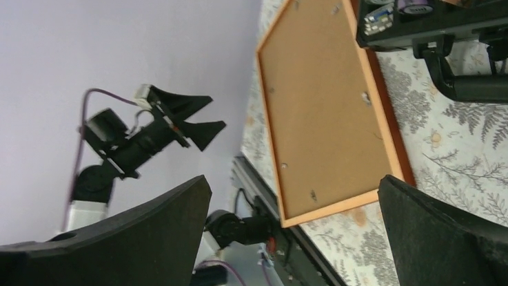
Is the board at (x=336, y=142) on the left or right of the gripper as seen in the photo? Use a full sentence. Relative to the end effector, the board falls on the right.
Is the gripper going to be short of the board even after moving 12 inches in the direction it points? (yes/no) no
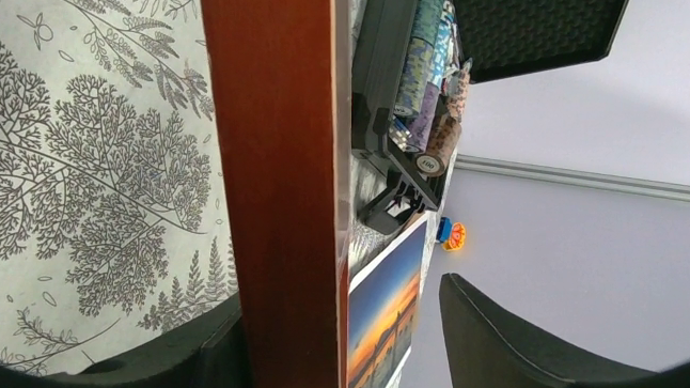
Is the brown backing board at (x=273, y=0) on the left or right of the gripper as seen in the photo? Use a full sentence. Relative to the end effector, the brown backing board at (x=273, y=0) falls on the left.
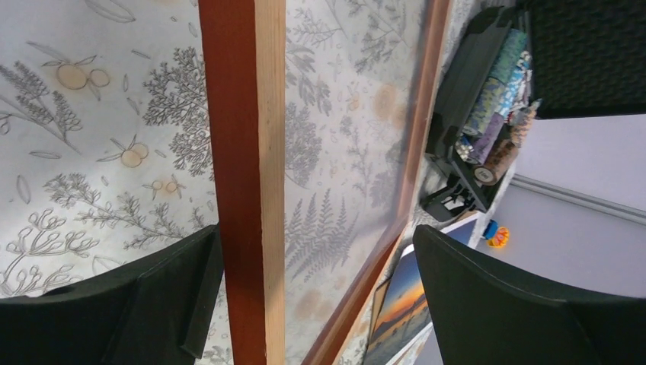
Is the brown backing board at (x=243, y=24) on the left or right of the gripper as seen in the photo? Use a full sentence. Relative to the end effector, the brown backing board at (x=243, y=24) falls on the left.
